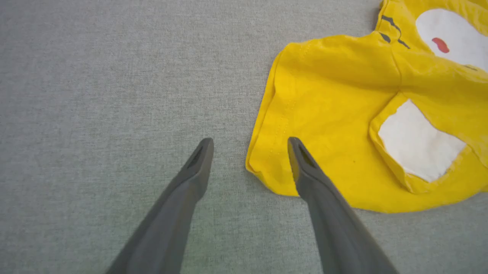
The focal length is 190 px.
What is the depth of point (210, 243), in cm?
11.8
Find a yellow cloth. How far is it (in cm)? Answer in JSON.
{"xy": [344, 78], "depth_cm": 16.2}
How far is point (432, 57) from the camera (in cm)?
15.2
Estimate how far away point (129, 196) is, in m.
0.120
